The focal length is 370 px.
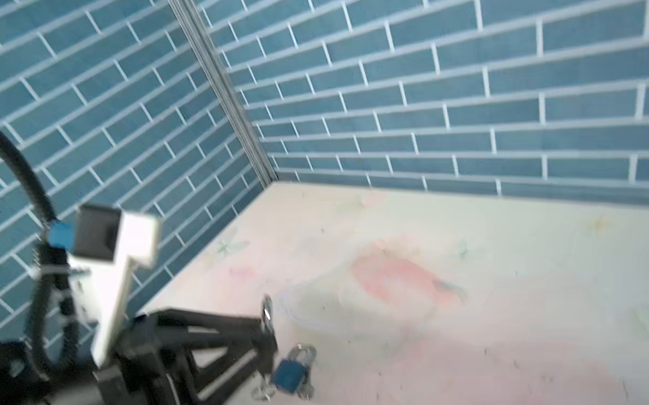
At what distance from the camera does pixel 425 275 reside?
501 mm

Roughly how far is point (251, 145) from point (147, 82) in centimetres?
27.0

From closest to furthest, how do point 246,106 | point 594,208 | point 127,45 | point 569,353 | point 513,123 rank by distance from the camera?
point 569,353 → point 594,208 → point 513,123 → point 127,45 → point 246,106

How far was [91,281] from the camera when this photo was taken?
0.692 ft

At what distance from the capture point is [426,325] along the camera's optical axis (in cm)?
43.6

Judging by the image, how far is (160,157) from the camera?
0.774 metres

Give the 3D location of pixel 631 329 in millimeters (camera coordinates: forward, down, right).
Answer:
(358, 112, 284)

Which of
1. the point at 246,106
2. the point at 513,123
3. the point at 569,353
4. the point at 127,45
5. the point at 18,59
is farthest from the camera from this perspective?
the point at 246,106

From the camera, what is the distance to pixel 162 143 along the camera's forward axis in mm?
778

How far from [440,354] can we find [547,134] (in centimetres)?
31.0

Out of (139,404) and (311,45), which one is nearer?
(139,404)

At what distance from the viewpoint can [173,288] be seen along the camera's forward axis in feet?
2.323

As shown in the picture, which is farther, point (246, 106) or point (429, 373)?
point (246, 106)

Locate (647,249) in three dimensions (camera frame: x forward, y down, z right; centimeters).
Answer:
(42.1, 4.9, 34.1)

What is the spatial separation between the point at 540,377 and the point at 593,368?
44mm

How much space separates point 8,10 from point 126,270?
0.625m

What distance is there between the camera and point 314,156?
839 mm

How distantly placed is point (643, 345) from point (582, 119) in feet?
0.841

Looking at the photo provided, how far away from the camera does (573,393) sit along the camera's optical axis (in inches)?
12.97

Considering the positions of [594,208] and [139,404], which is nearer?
[139,404]

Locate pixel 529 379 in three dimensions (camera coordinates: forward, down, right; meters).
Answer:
(0.351, 0.158, 0.193)

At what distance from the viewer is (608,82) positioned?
0.450 m

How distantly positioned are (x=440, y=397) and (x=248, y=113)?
71.7 cm
